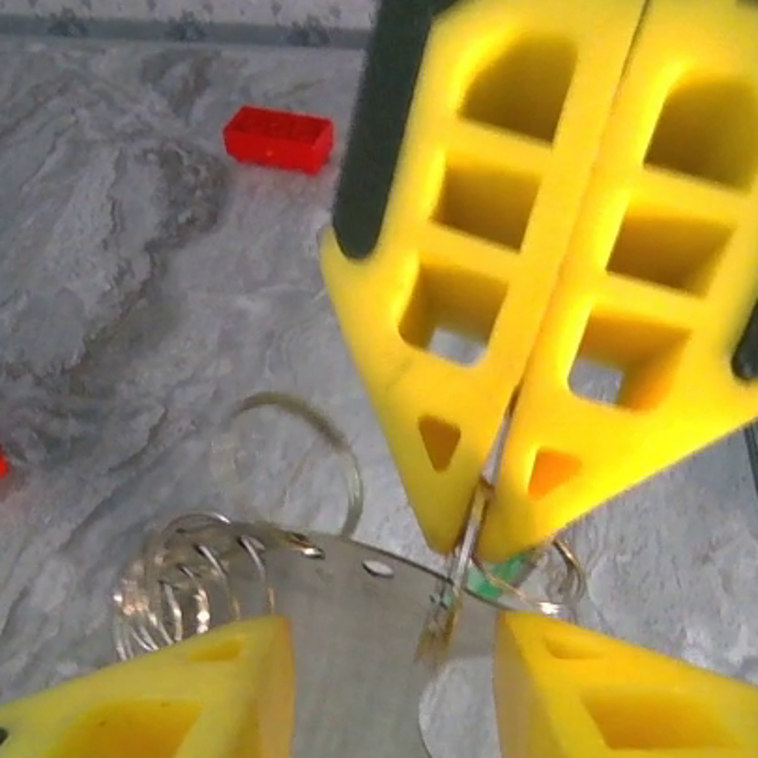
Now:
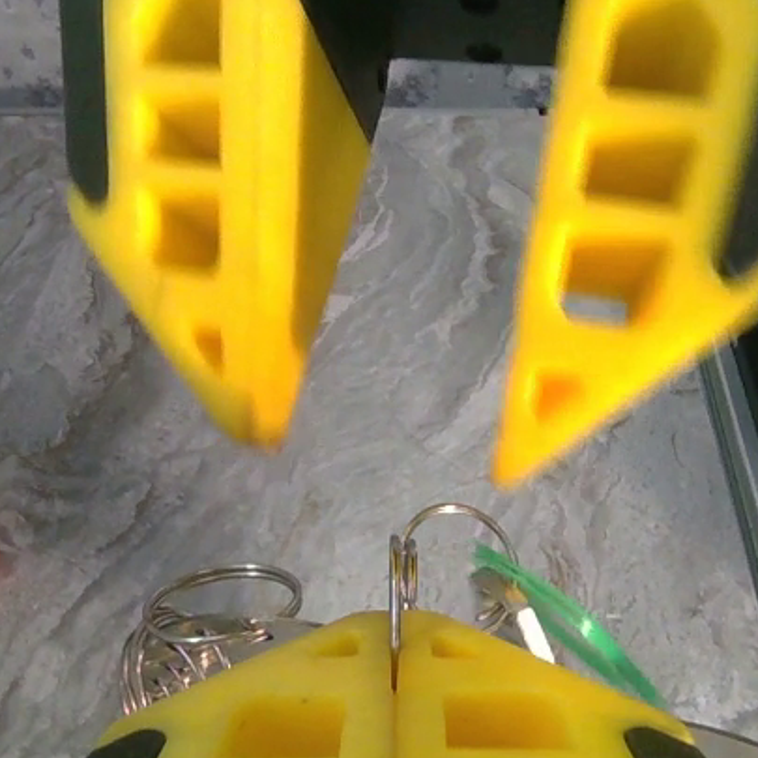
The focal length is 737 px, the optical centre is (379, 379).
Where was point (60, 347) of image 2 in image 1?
[78, 271]
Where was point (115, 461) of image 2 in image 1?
[129, 385]
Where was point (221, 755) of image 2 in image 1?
on the gripper
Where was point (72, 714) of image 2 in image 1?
[79, 624]
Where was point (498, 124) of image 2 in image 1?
hidden
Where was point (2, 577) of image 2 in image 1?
[14, 490]
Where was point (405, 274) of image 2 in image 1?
hidden
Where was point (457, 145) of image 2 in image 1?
hidden
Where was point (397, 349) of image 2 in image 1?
hidden
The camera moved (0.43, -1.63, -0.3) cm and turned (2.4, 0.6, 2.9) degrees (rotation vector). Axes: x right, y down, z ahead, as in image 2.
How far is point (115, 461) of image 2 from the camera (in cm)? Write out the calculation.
Same point in image 1: (129, 385)
Lens distortion: small
Corrected for the turn = (129, 385) rotated by (-2.4, -0.6, -2.9) degrees = (121, 429)
Parallax in y = 429 - 461 = -32 px
Pixels from centre = 429 - 379 = 50 px
Depth = (focal length * move down - pixels from centre * move ahead) / parallax = (737 * (-1.63) - 50 * (-0.3)) / (-32) = (-1201.31 - (-15)) / (-32) = -1186.31 / (-32) = 37.1 cm
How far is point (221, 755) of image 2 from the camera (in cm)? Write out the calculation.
Same point in image 1: it moves with the camera, so can't triangulate
Depth: about 6.2 cm
